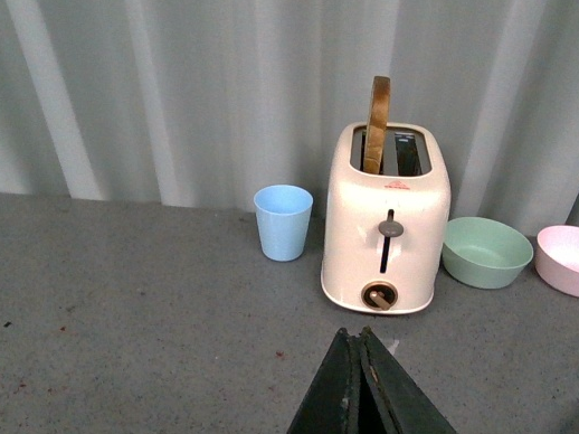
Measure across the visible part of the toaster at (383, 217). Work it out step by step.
Real span ~ 12.3 cm
Opposite edges: (327, 213), (445, 223)
Span in the image = sqrt((445 - 327)**2 + (223 - 213)**2) = 118 px
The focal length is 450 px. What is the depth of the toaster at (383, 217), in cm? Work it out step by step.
Depth = focal length * real span / span in the image = 450 * 12.3 / 118 = 46.9 cm
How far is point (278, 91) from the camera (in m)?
0.605
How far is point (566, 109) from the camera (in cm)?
56.4
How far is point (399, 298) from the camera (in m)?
0.498
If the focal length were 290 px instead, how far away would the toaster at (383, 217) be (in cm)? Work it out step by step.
Depth = focal length * real span / span in the image = 290 * 12.3 / 118 = 30.2 cm
